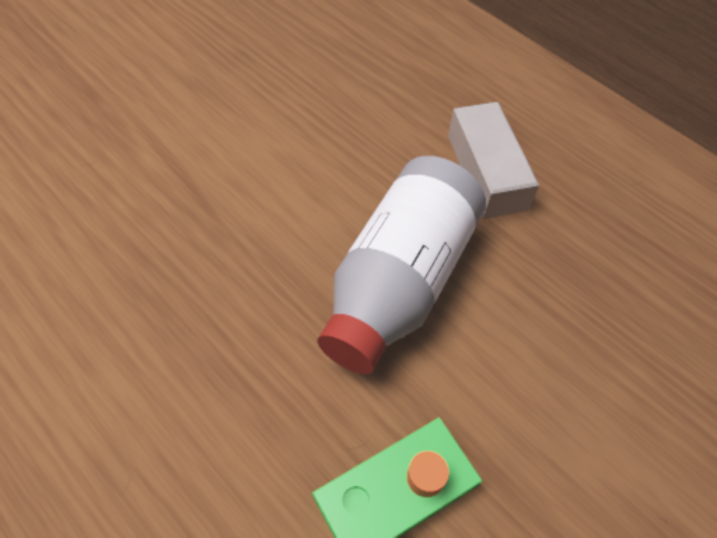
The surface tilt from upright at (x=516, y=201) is 0 degrees.
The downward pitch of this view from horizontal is 58 degrees.
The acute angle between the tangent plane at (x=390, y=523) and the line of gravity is 90 degrees.
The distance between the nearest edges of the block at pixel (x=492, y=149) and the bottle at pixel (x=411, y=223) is 0.5 inches.
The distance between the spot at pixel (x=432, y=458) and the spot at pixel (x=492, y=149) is 7.2 inches.
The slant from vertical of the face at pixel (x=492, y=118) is 90 degrees.
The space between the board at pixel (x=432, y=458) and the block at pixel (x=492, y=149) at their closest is 5.0 inches.
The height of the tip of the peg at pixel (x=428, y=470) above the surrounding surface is 0.5 inches.
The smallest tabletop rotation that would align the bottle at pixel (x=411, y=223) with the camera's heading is 26 degrees.
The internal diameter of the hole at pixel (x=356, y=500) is 0.5 inches.
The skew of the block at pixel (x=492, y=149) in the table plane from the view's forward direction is 16 degrees.
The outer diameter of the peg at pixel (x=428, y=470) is 0.7 inches.
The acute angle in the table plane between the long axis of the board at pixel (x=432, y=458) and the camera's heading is 57 degrees.
